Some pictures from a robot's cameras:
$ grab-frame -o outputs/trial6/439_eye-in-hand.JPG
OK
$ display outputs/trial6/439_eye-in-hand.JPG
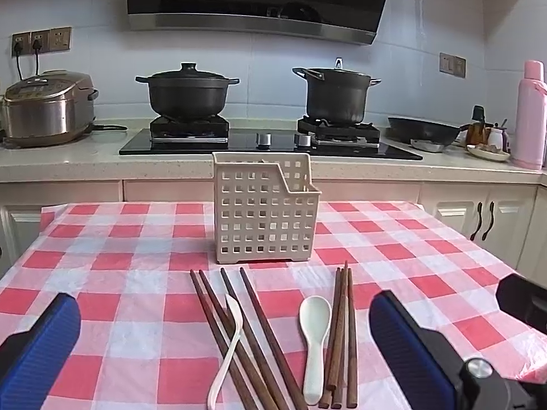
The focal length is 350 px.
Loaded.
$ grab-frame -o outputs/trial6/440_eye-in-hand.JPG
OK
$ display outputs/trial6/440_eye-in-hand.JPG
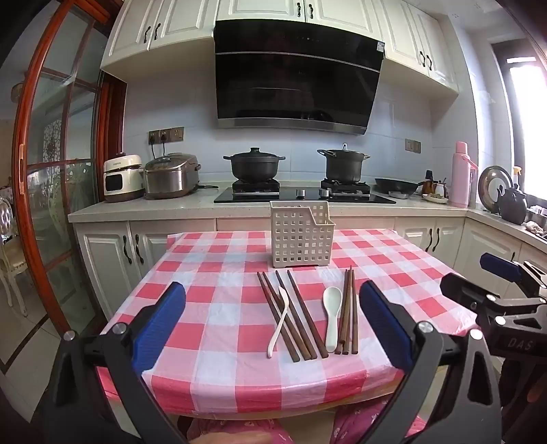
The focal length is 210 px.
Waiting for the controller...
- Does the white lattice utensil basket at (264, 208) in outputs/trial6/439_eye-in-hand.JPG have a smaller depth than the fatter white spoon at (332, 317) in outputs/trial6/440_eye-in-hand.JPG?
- Nope.
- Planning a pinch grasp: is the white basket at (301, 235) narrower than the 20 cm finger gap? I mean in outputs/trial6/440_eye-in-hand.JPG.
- Yep.
